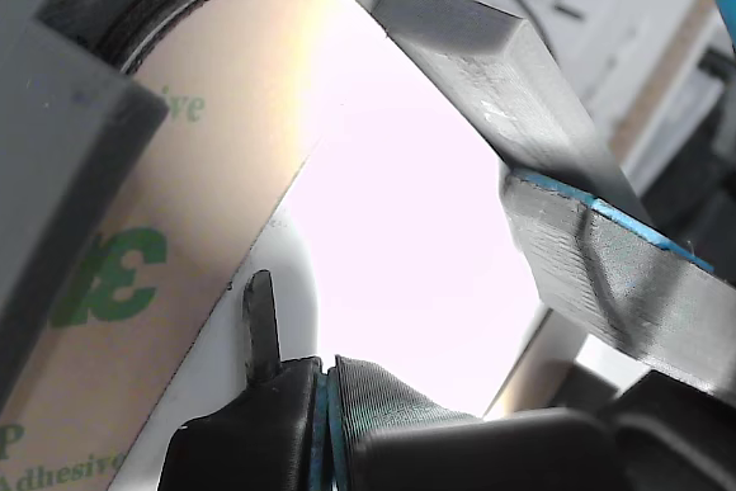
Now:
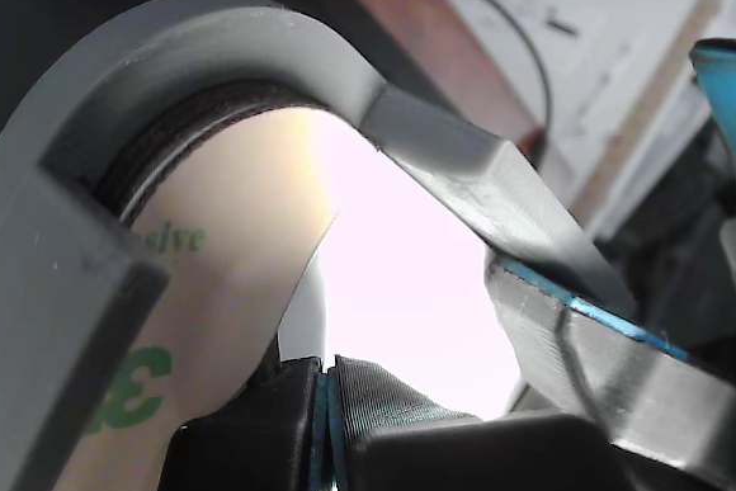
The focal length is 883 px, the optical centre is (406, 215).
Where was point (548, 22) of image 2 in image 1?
[555, 6]
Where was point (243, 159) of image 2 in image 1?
[247, 23]
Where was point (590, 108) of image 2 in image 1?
[597, 92]
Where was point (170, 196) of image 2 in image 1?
[169, 56]
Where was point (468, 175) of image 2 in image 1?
[485, 54]
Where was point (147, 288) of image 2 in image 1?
[143, 118]
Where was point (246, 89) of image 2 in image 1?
out of view
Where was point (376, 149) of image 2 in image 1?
[385, 33]
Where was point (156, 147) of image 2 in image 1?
[157, 7]
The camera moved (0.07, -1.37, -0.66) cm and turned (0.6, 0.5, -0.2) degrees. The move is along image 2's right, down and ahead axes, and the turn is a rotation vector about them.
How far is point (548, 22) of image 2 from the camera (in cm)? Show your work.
Match in image 1: (555, 6)
Lens distortion: too large to triangulate
Estimated depth ≈ 170.7 cm
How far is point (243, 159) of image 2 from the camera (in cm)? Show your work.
Match in image 1: (247, 23)
Lens distortion: too large to triangulate
Estimated depth ≈ 9.9 cm
